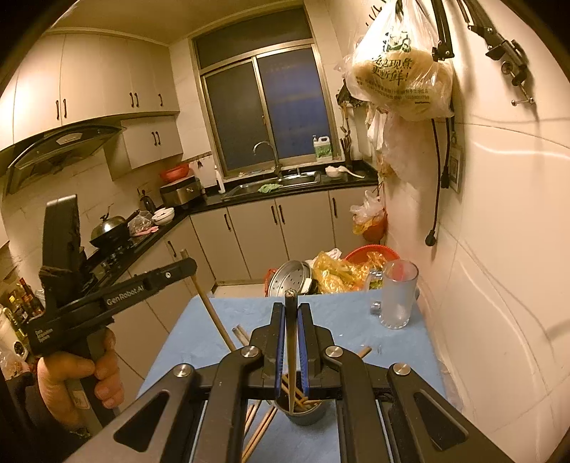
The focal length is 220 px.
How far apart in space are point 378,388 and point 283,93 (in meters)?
2.089

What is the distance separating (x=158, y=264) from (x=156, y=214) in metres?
0.403

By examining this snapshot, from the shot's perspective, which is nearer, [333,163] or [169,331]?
[169,331]

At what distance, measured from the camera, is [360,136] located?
139.1 centimetres

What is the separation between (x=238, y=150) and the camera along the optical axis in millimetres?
1903

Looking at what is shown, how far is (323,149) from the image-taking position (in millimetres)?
1737

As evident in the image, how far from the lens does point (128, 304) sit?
115 mm

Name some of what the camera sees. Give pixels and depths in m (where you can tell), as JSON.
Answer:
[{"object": "blue cloth", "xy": [338, 321], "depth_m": 0.519}, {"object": "frosted glass mug", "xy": [397, 296]}]

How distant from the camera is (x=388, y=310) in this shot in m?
0.444

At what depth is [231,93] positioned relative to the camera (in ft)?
5.232

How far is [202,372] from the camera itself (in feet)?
0.221

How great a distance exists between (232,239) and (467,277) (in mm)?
1553

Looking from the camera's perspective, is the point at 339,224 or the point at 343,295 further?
the point at 339,224

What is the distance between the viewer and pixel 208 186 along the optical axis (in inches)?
79.06

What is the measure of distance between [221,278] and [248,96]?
1.703 m

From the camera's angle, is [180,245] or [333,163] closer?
[180,245]

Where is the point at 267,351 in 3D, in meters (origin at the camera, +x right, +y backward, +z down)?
(-0.009, -0.081, 0.039)

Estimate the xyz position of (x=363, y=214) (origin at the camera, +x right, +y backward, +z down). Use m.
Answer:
(0.430, -1.202, -0.213)
